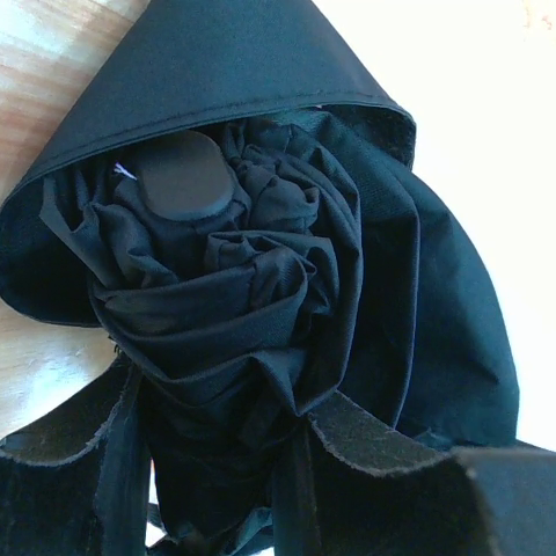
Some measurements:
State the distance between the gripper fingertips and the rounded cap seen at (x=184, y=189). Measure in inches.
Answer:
~2.8 in.
